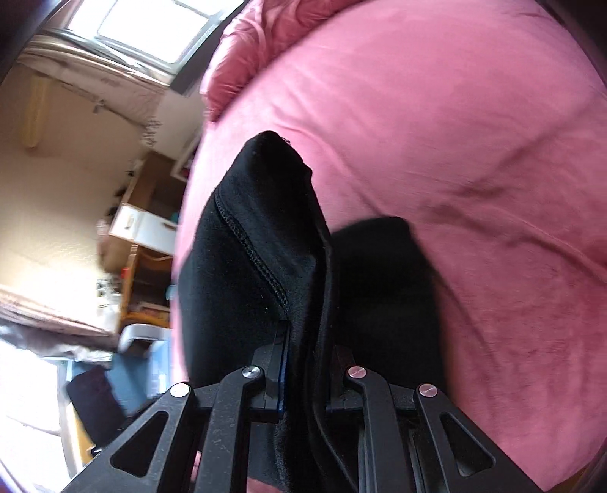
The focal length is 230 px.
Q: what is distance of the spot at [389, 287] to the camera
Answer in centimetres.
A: 14.6
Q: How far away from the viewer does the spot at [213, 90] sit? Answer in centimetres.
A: 73.0
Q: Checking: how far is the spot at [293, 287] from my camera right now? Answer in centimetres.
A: 10.8
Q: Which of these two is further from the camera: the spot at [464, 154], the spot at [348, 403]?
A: spot at [464, 154]
